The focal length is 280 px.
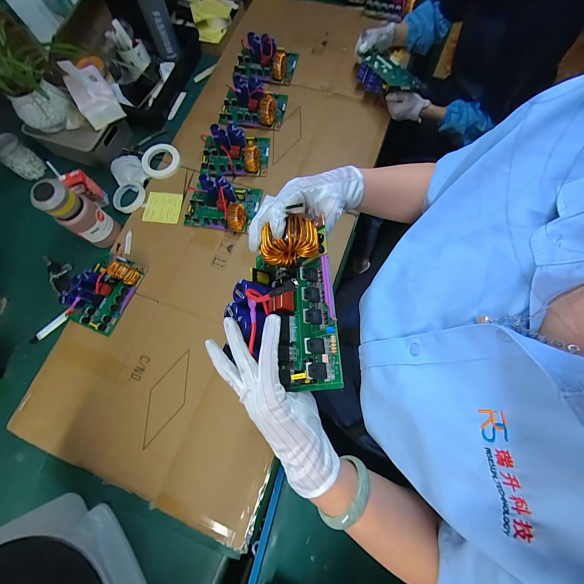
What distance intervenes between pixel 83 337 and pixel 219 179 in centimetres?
53.1

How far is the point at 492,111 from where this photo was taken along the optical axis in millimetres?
892

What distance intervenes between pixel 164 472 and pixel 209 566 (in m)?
0.202

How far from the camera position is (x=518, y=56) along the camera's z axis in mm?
761

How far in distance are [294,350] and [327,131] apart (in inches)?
30.39

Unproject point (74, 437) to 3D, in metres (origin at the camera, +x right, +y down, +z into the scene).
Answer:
(-0.501, 0.335, 0.638)

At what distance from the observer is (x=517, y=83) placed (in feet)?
2.719

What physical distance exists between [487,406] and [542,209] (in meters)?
0.158

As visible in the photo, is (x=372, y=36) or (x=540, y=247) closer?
(x=540, y=247)

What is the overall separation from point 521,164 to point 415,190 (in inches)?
6.59

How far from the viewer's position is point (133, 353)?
68.0 cm

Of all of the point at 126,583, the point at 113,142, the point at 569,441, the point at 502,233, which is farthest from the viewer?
the point at 113,142

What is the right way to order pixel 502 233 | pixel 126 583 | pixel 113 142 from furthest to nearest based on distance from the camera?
1. pixel 113 142
2. pixel 126 583
3. pixel 502 233

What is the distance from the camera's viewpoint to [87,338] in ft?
2.281

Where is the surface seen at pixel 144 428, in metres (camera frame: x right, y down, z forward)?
(-0.339, 0.313, 0.637)

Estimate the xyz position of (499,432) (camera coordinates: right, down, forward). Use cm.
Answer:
(15.4, 10.3, 20.4)

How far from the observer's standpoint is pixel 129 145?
2.788ft

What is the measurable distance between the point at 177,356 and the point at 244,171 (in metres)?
0.528

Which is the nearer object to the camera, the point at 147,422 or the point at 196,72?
the point at 147,422

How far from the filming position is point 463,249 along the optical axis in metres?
0.262

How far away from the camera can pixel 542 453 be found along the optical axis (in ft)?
0.592

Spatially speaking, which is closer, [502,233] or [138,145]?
[502,233]

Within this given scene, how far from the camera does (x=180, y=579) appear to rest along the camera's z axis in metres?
0.558
